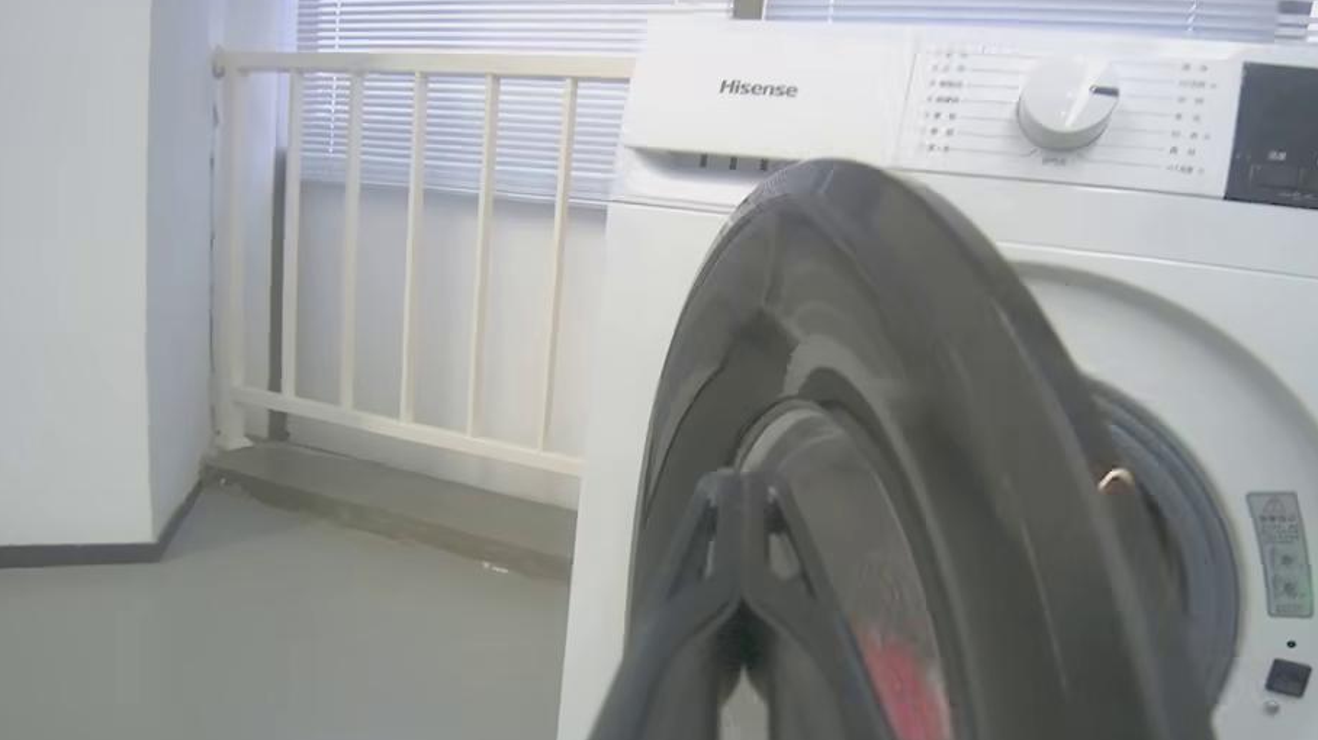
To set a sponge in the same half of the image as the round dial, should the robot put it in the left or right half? right
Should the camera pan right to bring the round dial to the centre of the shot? yes
